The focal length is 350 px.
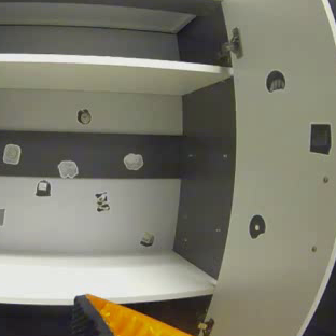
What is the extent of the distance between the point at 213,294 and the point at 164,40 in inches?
24.31

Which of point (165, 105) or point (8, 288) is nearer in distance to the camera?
point (8, 288)

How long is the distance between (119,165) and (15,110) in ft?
0.847

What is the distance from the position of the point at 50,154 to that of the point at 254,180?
0.414 meters

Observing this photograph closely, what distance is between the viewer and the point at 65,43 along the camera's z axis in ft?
2.250

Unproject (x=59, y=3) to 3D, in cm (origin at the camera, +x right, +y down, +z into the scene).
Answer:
(-17.4, -35.0, 56.0)

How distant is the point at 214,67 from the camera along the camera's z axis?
22.14 inches

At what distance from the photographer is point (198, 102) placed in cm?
70.9

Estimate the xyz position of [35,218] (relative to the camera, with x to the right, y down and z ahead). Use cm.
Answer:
(-27.0, 12.2, 67.3)

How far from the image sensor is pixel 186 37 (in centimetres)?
73.8

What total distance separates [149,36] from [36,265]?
61.9cm

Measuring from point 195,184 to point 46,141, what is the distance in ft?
1.070

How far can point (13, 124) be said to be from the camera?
64.7 cm

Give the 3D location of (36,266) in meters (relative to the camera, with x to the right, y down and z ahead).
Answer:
(-0.230, 0.214, 0.591)

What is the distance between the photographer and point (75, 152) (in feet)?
2.302

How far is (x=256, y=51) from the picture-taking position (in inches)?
20.33

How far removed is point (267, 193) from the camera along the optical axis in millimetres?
494

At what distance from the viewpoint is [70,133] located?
27.40 inches

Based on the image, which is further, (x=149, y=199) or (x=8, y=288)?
(x=149, y=199)

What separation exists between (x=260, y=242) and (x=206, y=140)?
0.887 feet

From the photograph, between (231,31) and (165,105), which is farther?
(165,105)
